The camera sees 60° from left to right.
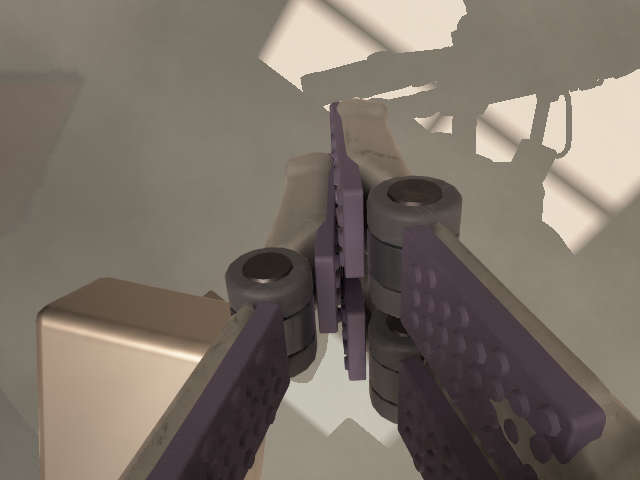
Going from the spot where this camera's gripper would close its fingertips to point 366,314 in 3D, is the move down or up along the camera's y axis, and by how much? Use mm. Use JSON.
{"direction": "down", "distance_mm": 22}

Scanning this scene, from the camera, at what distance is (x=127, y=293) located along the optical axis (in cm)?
13.9

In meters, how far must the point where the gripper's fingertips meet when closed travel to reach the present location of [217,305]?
0.038

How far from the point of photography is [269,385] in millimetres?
87

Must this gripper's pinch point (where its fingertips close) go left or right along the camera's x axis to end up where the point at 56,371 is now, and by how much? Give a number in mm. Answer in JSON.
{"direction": "left", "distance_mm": 65}

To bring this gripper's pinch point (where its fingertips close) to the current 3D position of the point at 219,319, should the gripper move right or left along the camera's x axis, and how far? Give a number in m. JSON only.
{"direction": "left", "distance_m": 0.028}

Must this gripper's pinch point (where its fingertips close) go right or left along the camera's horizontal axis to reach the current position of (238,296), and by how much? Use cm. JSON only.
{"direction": "left", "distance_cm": 1.7}

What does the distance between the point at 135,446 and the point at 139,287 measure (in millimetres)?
39

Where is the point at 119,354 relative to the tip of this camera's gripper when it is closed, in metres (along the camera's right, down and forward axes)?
(-0.048, 0.031, -0.008)

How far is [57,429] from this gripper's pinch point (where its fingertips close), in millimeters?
84

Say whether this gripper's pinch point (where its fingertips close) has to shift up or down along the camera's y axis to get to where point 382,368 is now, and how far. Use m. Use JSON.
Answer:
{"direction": "down", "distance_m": 0.029}

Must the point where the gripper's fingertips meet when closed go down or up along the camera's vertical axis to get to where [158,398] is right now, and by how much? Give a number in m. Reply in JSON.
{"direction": "down", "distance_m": 0.041}

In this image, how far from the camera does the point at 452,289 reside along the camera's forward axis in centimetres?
6.8

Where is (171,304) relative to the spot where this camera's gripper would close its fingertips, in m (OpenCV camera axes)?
(-0.040, 0.022, 0.005)

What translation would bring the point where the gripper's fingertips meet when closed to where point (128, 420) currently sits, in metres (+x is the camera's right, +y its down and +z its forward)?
(-0.048, 0.047, -0.004)

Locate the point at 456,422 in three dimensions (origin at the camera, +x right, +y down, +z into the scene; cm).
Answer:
(2.0, 2.7, 8.2)

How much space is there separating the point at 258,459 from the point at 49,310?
0.064m

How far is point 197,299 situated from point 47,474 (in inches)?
2.20

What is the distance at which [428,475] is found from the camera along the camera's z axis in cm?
8.9

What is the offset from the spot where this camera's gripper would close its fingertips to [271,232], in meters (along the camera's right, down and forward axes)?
(-0.014, 0.005, -0.016)
